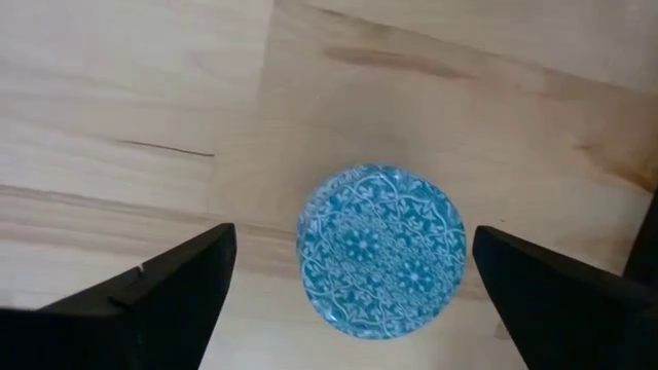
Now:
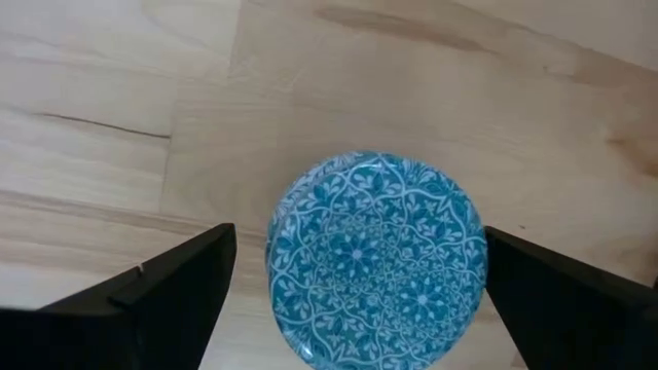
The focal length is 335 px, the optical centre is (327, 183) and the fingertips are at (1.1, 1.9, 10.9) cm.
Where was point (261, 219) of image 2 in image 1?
[285, 217]
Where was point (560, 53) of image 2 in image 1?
[531, 75]
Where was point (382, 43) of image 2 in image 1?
[377, 75]
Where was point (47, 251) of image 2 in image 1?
[121, 242]
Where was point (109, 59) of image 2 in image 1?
[168, 97]
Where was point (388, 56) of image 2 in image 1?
[383, 84]
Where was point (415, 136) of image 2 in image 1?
[410, 147]
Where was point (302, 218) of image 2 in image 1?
[322, 219]
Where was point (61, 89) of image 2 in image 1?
[132, 122]
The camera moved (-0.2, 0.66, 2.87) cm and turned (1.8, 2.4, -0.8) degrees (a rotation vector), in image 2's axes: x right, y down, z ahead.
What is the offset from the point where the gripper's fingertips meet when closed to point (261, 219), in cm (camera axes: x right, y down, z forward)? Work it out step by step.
In image 1: (285, 217)
Lens distortion: small
Corrected for the turn = (285, 217) rotated by (-1.8, -2.4, 0.8) degrees = (270, 227)
Disparity in x = 270 − 261 = 9 px, too small to triangulate
Depth ≈ 11.7 cm
Right of the camera = (x − centre x) × depth ÷ focal length = (261 − 327) × 11.7 ÷ 335 = -2.3 cm
Down from the camera = (y − centre y) × depth ÷ focal length = (219 − 183) × 11.7 ÷ 335 = 1.3 cm
From the fingertips = (right, down, depth) − fingertips = (-2.3, 1.3, 11.7) − (1.1, 1.9, 10.9) = (-3.4, -0.6, 0.8) cm
Between the fingers? maybe
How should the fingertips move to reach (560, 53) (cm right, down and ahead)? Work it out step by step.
In image 1: (531, 75)
Lens distortion: small
Corrected for the turn = (531, 75) rotated by (-1.8, -2.4, 0.8) degrees = (512, 92)
Disparity in x = 512 − 560 = -48 px
Pixels from centre = 512 − 327 = 185 px
Depth = (focal length × move right − pixels from centre × move ahead) ÷ disparity = (335 × (-0.2) − 185 × 2.87) ÷ (-48) = (-67 − 530.95) ÷ (-48) = -597.95 ÷ (-48) = 12.5 cm
Right of the camera = (x − centre x) × depth ÷ focal length = (560 − 327) × 12.5 ÷ 335 = 8.7 cm
Down from the camera = (y − centre y) × depth ÷ focal length = (53 − 183) × 12.5 ÷ 335 = -4.9 cm
From the fingertips = (right, down, depth) − fingertips = (8.7, -4.9, 12.5) − (1.1, 1.9, 10.9) = (7.6, -6.8, 1.6) cm
Between the fingers? no
